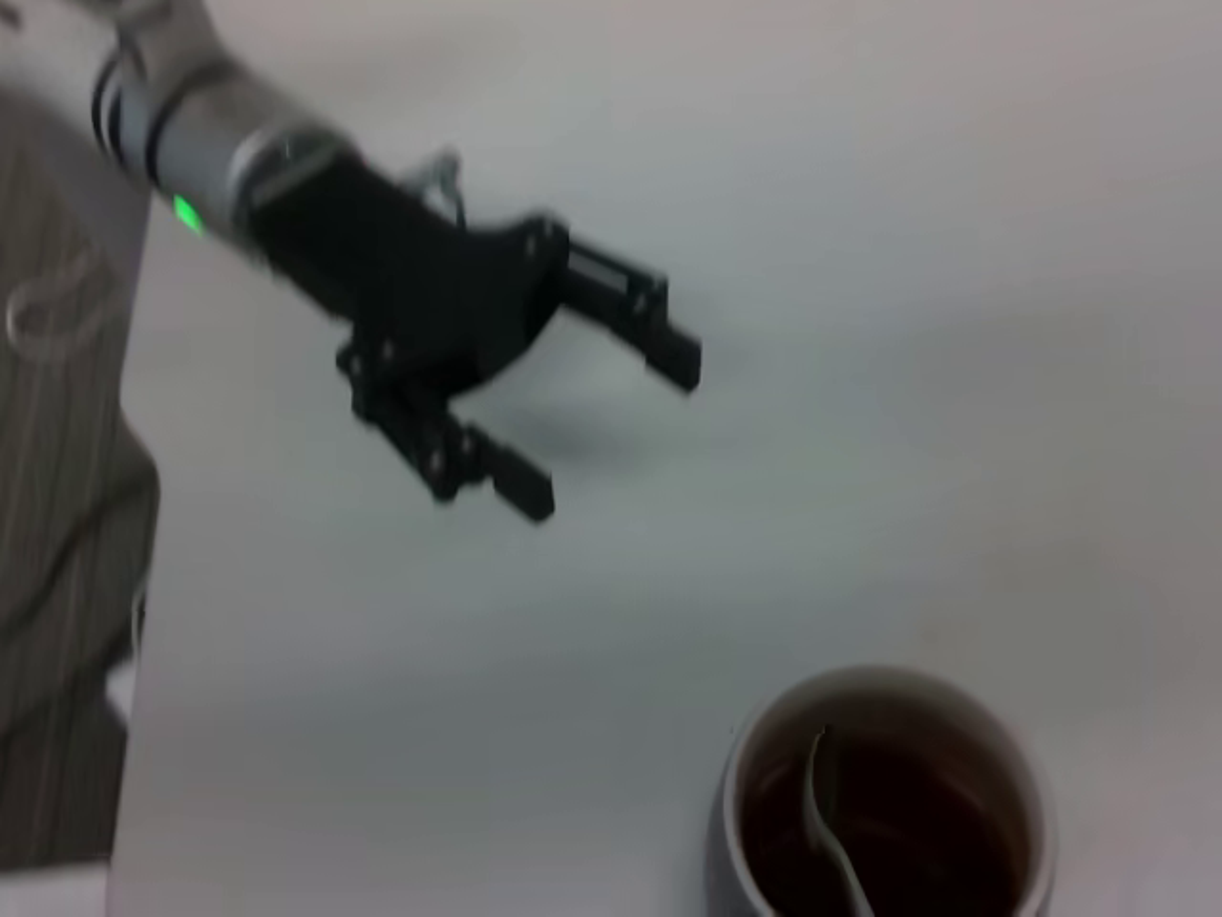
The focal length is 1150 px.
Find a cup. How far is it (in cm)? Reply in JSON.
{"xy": [948, 803], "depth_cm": 32.3}
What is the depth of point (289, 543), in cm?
44.5
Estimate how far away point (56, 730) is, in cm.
120.0
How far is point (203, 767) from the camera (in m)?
0.397
